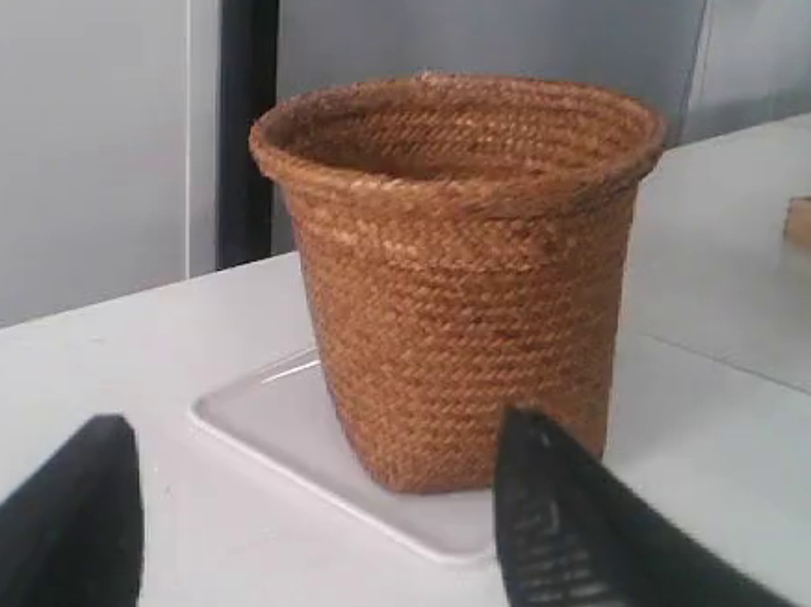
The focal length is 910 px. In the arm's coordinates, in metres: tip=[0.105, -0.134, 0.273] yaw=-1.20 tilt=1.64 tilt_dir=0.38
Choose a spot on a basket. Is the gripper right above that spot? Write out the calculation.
Basket: at (461, 205)
Going straight down, the gripper lands: below the image
Error right in the image ~ 0.084 m
Error up in the image ~ 0.356 m
Image right, in the arm's axes = (cos(yaw), sin(yaw)) = (cos(-1.20), sin(-1.20)) = (0.362, -0.932)
Image up, in the arm's axes = (-sin(yaw), cos(yaw)) = (0.932, 0.362)
Move = error right * image right + error up * image up = 0.084 * (0.362, -0.932) + 0.356 * (0.932, 0.362) = (0.362, 0.051) m
Goal = tip + move = (0.105, -0.134) + (0.362, 0.051) = (0.467, -0.083) m
Length of the move = sqrt(0.362**2 + 0.051**2) = 0.366 m
Lined up (within 0.02 m)? 0.366 >= 0.02, so no
